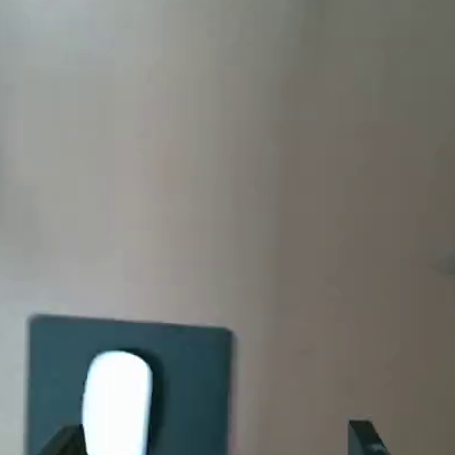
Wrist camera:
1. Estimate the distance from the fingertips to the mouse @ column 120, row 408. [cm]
approximately 29.7 centimeters
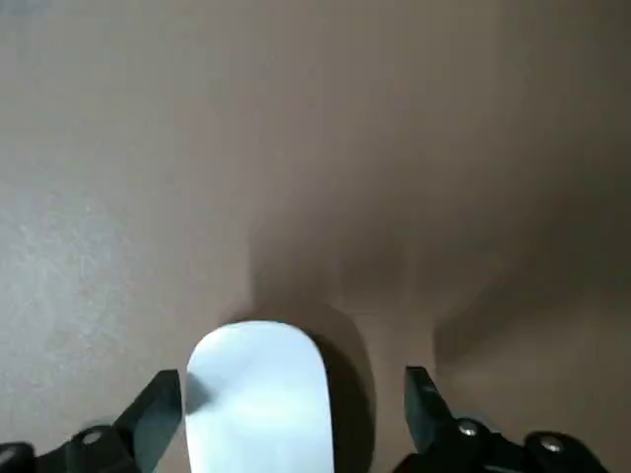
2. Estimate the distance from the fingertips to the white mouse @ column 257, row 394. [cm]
approximately 1.8 centimeters
